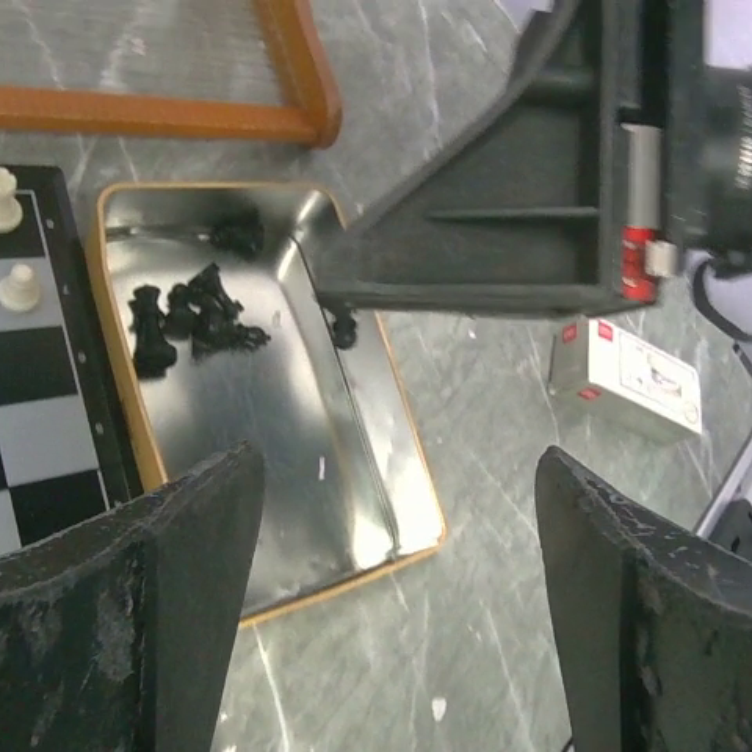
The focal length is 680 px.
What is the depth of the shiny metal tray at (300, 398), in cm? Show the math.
Actual span ≈ 20.1 cm
Edges: (190, 185), (324, 593)
Span in pixels = √((324 − 190)² + (593 − 185)²) = 429 px
Depth = focal length × actual span ÷ span in pixels = 680 × 20.1 ÷ 429 = 31.9 cm
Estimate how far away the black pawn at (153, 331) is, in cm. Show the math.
Actual span ≈ 4.3 cm
Edges: (151, 285), (156, 376)
Span in pixels = √((156 − 151)² + (376 − 285)²) = 91 px
Depth = focal length × actual span ÷ span in pixels = 680 × 4.3 ÷ 91 = 32.1 cm
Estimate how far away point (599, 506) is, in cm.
10.6
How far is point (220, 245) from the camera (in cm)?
35.2
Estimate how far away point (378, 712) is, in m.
0.319
